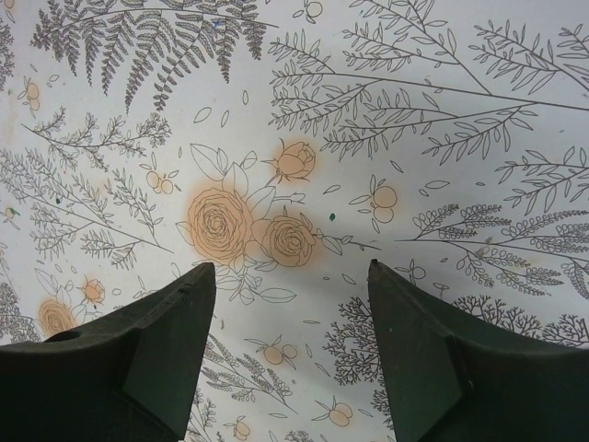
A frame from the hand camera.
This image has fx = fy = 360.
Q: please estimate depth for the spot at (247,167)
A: 18 cm
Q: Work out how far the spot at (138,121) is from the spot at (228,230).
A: 8 cm
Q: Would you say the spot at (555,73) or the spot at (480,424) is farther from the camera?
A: the spot at (555,73)
